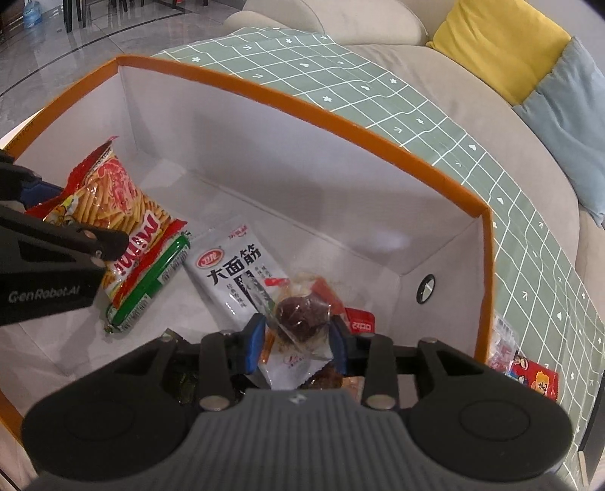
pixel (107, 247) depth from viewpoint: 121mm
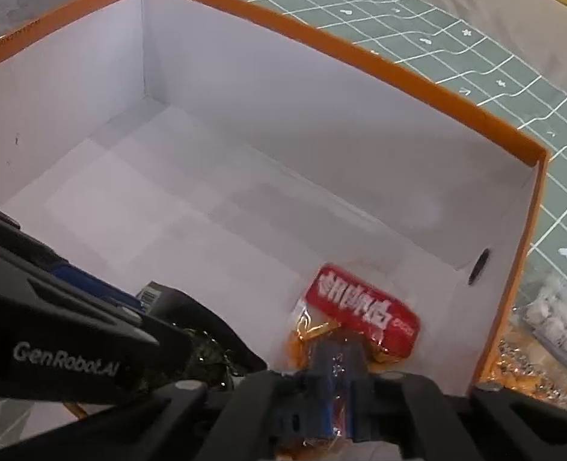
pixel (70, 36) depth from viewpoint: 255mm
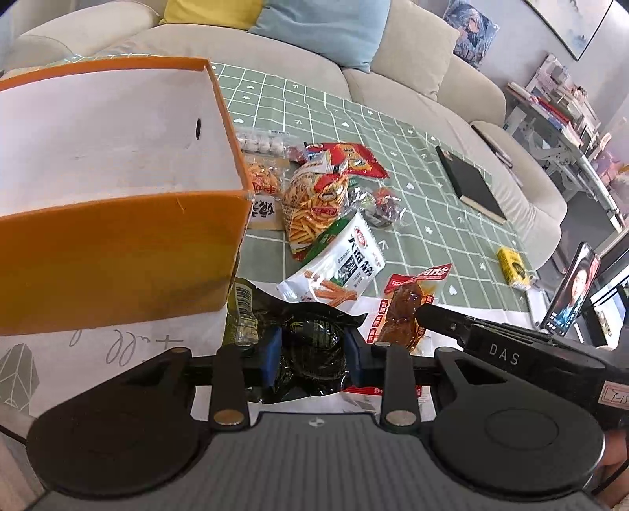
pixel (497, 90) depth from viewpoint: 1151mm
